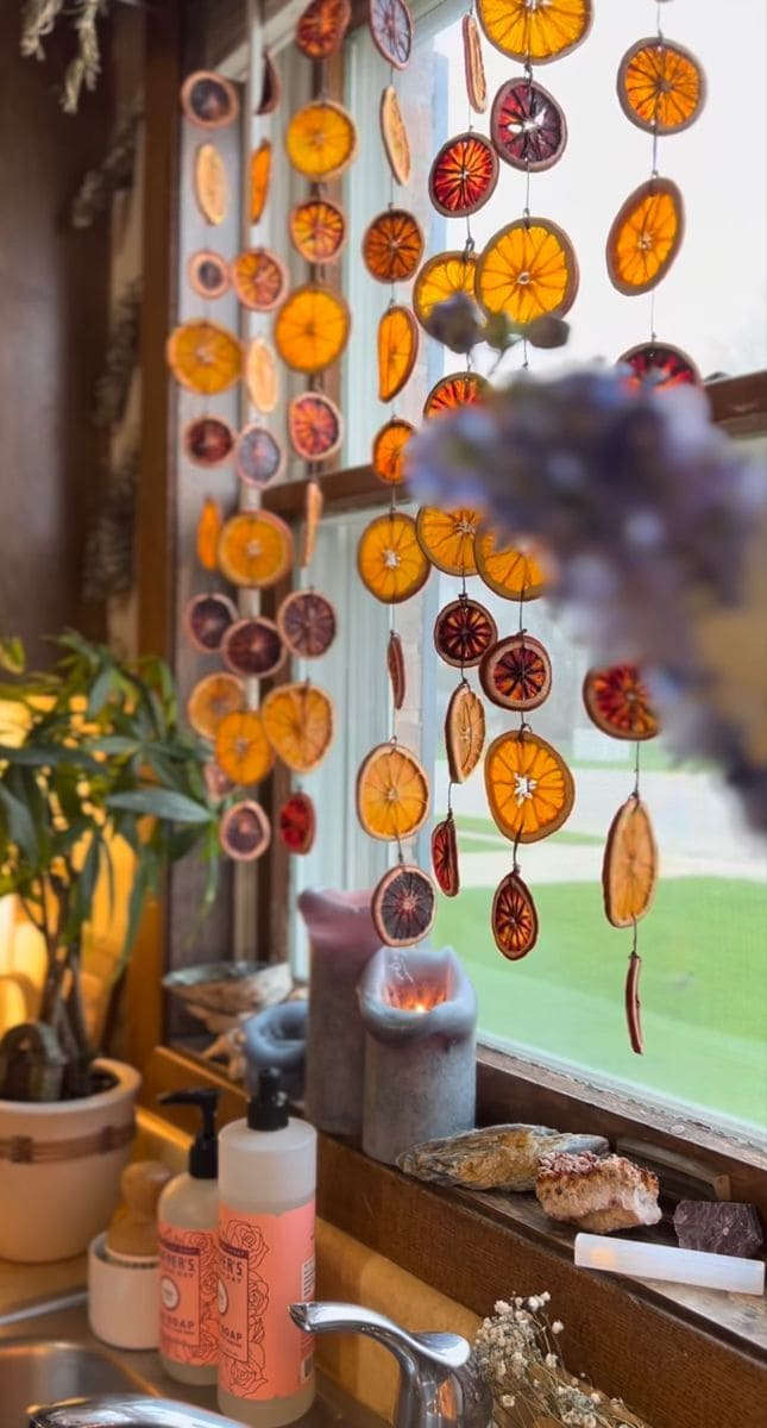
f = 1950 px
Tell me how far into the scene point (734,678) sits, measured from the camera.
0.66 m.
is the flameless pillar candle located at (417,1050) closer than 2.8 m to the camera
True or false?
True.
If you measured from the camera, would the gray candle located at (335,1007) or the dried orange slice located at (629,864) be closer?
The dried orange slice.
How far away does the black pump dispenser located at (205,1134) sit from the point where this was shot?
1.35 m.
In terms of distance to the camera, which is greater: the mrs. meyer's label located at (264,1301) or point (164,607)?
Point (164,607).
What depth does the camera see the soap dispenser bottle located at (192,1252) at?
1.31 m.
Depth to point (761,1203), please.
1.14 m.
Depth estimate for point (232,877), please.
1.65 m.
